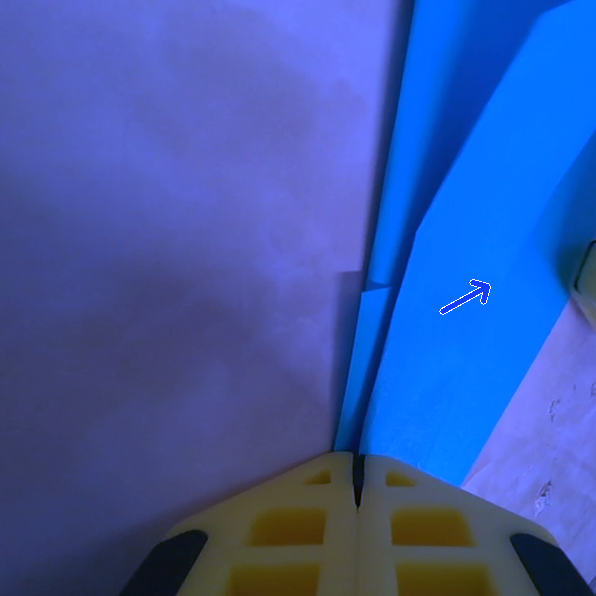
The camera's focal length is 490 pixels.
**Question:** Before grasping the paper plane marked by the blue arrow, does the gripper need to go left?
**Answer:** no

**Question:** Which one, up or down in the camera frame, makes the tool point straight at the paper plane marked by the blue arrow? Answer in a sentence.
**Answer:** To face the paper plane marked by the blue arrow head-on, the arm should shift in its camera frame up.

